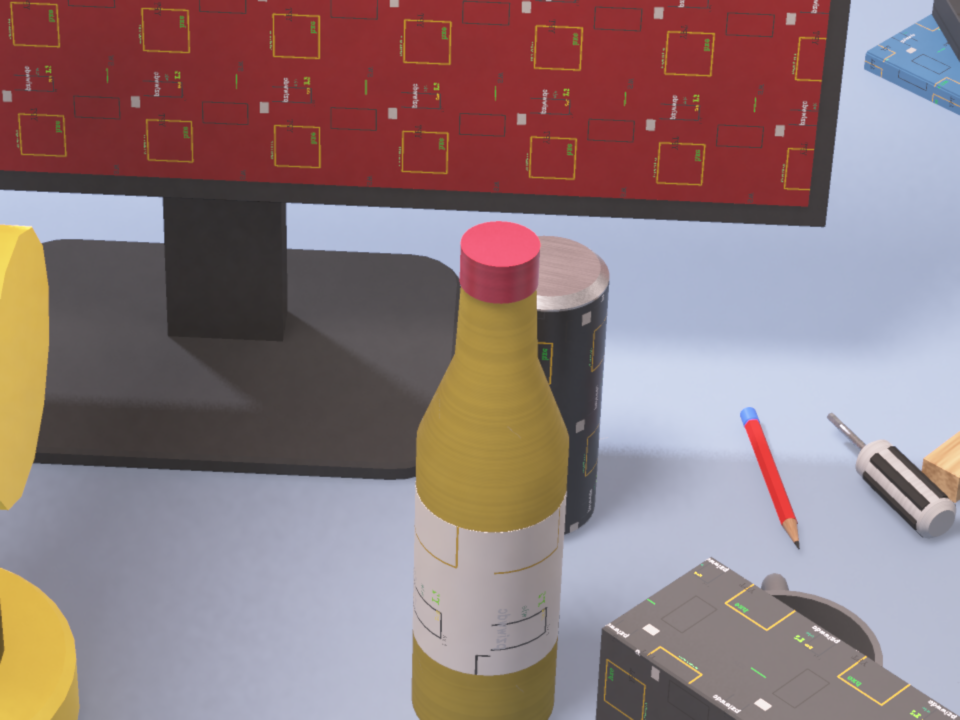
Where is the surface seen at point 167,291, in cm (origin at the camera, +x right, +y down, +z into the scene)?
(-14.7, -3.2, 148.7)

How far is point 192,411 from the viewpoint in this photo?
145.6 centimetres

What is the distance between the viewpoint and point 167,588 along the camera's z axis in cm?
137.2

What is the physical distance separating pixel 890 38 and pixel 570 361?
18.72 inches

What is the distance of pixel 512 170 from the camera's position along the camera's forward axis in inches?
56.17

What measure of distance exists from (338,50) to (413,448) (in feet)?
0.61

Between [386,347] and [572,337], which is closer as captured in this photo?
[572,337]

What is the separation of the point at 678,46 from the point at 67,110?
27.5cm

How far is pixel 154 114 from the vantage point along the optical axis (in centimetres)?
141.6

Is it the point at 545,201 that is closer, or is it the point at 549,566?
the point at 549,566

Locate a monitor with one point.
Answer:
[365, 133]

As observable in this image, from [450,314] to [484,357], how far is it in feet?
1.07

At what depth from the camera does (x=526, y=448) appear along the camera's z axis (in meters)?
1.21

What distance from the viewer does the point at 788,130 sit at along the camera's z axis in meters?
1.41

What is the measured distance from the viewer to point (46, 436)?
1438 mm

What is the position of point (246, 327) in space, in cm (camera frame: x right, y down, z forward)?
(-11.1, -1.5, 149.8)

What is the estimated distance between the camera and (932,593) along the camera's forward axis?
4.538 feet

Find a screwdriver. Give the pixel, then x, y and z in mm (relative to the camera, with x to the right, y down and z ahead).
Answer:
(901,484), at (189, 56, 1412)
